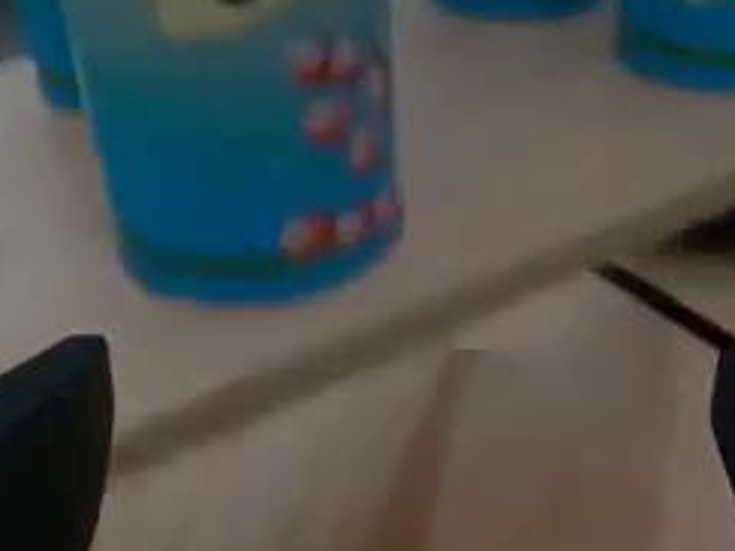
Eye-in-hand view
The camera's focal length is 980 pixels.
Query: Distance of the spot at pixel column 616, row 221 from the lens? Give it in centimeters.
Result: 22.0 cm
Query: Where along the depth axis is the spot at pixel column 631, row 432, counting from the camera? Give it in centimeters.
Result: 37.0 cm
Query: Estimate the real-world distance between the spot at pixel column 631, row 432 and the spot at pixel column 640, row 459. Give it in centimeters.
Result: 1.4 cm
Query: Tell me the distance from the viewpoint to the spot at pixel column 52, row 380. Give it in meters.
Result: 0.092 m
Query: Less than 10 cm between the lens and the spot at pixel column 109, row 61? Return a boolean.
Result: false
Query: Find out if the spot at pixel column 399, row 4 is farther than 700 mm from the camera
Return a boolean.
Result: false
